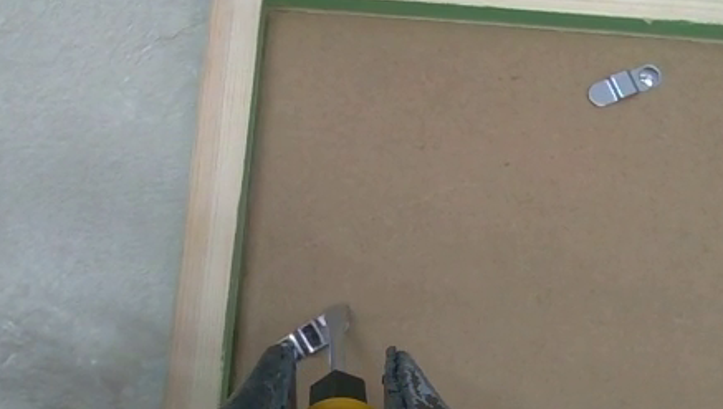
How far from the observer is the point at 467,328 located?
0.677ft

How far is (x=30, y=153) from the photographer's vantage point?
21.7 centimetres

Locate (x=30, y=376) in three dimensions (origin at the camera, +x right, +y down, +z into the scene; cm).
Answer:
(-9.4, 4.9, 20.0)

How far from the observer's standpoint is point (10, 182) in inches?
8.45

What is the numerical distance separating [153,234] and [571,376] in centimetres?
12.9

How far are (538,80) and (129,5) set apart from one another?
0.13 m

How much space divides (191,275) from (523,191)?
0.10 m

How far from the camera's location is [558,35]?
232mm

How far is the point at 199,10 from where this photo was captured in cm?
23.1

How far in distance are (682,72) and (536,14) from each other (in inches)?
1.95

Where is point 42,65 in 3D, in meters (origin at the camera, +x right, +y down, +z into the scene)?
(-0.100, -0.043, 0.225)

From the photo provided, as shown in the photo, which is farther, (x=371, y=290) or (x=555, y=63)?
(x=555, y=63)

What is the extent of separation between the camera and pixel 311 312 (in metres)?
0.21

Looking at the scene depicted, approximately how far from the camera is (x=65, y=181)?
21.5cm

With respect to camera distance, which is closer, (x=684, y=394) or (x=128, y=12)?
(x=684, y=394)

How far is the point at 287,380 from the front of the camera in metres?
0.12

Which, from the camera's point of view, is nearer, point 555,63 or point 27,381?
point 27,381

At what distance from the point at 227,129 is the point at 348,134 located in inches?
1.45

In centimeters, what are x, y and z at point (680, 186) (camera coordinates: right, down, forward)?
(9.7, -0.5, 22.0)

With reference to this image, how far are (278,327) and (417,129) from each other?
0.240 ft

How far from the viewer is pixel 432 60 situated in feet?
0.75
